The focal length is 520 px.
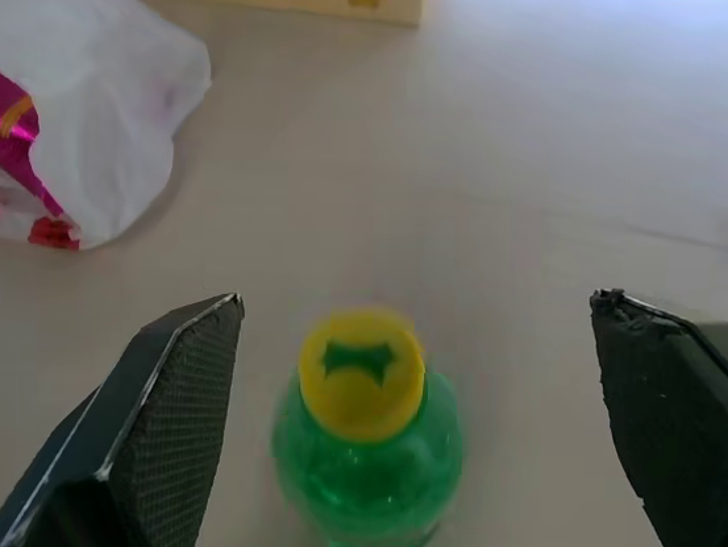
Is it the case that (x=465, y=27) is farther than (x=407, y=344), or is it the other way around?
(x=465, y=27)

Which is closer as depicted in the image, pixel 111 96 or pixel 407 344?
pixel 407 344

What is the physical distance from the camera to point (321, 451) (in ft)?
0.430

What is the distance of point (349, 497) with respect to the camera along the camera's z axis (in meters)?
0.136

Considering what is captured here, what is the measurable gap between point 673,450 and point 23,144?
1.109 feet

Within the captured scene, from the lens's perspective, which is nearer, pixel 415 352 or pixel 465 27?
pixel 415 352

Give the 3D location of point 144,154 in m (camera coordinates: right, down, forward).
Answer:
(-0.137, -0.074, 0.321)

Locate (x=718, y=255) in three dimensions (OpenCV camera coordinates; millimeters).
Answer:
(206, -11, 298)

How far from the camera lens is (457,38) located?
0.429 metres

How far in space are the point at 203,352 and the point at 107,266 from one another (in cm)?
25.7

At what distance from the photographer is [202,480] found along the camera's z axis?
7.8cm

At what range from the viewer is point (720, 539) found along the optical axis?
63 mm

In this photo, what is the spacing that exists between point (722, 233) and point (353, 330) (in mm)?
292

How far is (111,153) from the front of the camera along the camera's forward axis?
0.304 metres

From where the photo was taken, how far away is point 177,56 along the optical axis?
1.209ft

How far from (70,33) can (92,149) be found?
0.077 meters

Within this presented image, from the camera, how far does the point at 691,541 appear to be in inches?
2.66
